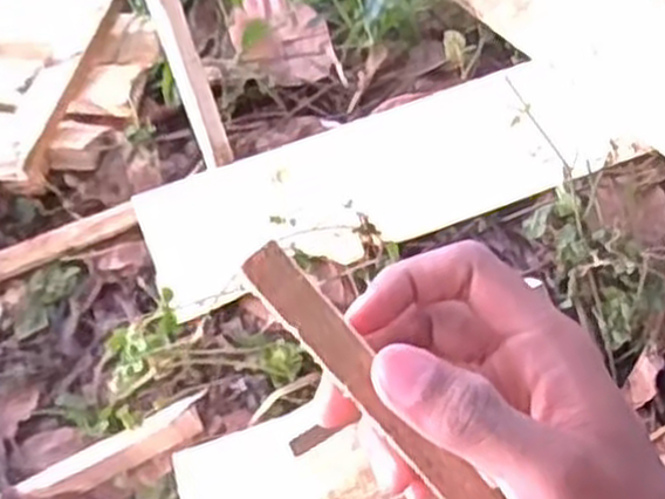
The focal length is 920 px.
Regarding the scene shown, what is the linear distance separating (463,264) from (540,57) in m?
0.509

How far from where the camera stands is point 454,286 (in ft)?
0.951

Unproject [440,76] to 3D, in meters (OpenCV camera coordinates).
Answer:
(0.095, -0.147, 0.797)

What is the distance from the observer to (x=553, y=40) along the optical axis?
75.0 cm

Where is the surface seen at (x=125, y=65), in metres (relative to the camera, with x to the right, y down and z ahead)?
(-0.166, -0.159, 0.891)

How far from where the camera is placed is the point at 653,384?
24.63 inches

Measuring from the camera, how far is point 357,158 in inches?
29.35

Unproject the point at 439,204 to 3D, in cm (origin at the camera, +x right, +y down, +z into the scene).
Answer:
(8.5, -3.5, 72.4)

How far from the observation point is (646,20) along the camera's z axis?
0.731 meters

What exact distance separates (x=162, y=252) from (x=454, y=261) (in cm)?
51.2

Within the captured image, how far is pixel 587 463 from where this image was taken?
24.9 centimetres

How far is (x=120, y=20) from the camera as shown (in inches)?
35.73

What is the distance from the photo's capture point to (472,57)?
0.786 meters

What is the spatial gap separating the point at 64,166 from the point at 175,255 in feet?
0.406

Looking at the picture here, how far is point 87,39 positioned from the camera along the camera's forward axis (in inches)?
35.93
